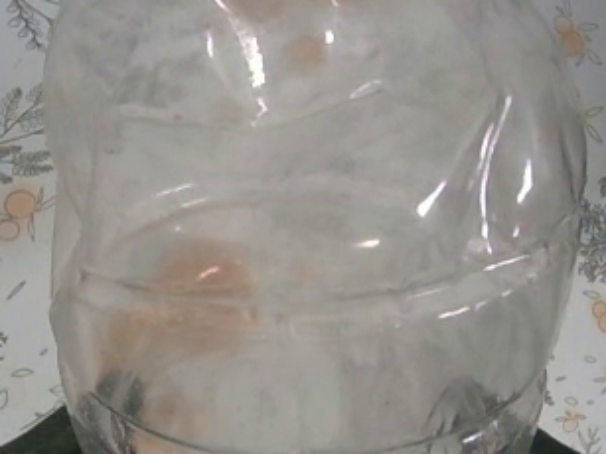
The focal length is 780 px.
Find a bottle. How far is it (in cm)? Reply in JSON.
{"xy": [316, 133], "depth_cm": 34.3}
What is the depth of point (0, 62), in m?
0.30
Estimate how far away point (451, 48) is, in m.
0.36
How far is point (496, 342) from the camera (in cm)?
35.7
